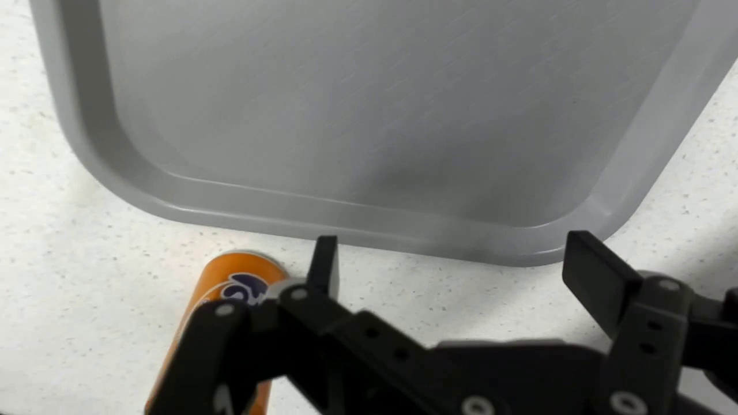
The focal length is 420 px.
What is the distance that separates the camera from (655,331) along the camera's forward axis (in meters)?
0.09

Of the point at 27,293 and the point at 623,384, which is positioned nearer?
the point at 623,384

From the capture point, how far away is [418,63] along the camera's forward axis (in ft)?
0.67

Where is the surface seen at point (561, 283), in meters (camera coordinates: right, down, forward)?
(0.133, 0.057, 0.297)

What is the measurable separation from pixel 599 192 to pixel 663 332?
0.18 metres

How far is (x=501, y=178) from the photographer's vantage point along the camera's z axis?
0.797 feet

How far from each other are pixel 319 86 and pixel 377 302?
163 millimetres

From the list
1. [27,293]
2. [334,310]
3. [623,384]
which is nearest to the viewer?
[623,384]

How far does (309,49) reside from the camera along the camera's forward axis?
0.653 ft

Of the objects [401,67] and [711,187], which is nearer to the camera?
[401,67]

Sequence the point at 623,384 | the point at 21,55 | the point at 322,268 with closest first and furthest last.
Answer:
the point at 623,384 < the point at 322,268 < the point at 21,55

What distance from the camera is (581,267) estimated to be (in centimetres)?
14.7

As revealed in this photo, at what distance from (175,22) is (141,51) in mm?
23

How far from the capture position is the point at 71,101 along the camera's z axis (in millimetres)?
195

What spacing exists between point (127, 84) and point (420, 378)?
204 mm

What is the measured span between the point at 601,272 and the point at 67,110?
0.23 metres

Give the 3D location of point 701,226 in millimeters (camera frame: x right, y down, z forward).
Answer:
(212, 16, 272)

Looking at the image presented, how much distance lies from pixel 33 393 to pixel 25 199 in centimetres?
21.0

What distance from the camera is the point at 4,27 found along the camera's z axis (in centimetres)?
19.3

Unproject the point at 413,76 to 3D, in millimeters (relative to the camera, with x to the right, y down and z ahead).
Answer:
(20, -62, 208)

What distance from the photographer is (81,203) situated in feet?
0.81

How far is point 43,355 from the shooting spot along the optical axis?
0.32m

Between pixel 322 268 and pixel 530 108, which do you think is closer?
pixel 322 268
